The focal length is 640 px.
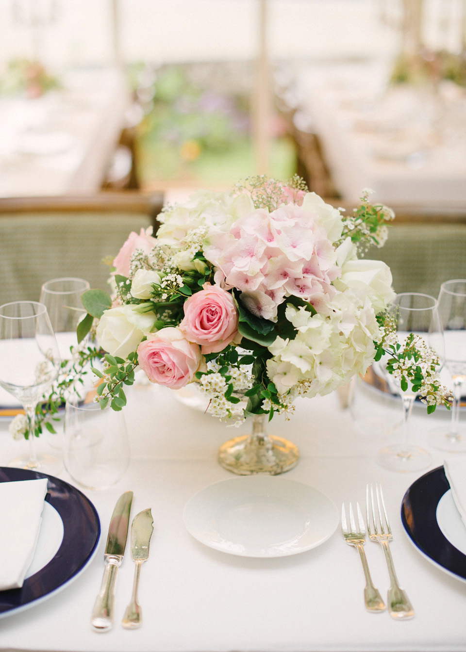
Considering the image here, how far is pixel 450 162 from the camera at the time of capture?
294 cm

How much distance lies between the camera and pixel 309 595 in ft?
2.55

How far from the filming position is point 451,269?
5.88 feet

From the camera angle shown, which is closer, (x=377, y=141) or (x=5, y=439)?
(x=5, y=439)

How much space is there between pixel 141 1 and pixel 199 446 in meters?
6.03

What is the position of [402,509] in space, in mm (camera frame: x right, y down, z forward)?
(234, 252, 886)

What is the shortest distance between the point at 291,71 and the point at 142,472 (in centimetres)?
587

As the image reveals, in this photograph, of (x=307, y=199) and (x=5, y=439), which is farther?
(x=5, y=439)

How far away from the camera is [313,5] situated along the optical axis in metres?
6.03

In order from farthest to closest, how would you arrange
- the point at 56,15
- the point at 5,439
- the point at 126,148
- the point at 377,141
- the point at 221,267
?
the point at 56,15 > the point at 126,148 > the point at 377,141 > the point at 5,439 > the point at 221,267

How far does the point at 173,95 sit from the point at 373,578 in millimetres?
6014

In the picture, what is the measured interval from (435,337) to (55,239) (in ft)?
4.04

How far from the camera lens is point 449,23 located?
588 cm

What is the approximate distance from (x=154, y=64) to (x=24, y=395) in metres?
5.90

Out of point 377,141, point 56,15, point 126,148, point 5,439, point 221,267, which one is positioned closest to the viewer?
point 221,267

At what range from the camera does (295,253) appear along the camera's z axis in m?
0.84

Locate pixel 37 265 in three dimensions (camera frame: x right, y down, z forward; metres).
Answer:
(-0.58, -0.18, 1.90)

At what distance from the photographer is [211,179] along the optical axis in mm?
6199

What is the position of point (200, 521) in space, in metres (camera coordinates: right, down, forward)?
(-0.04, 0.27, 0.88)

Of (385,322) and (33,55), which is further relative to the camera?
(33,55)

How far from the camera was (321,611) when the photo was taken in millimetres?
752

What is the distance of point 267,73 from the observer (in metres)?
5.64

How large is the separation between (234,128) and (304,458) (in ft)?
18.1
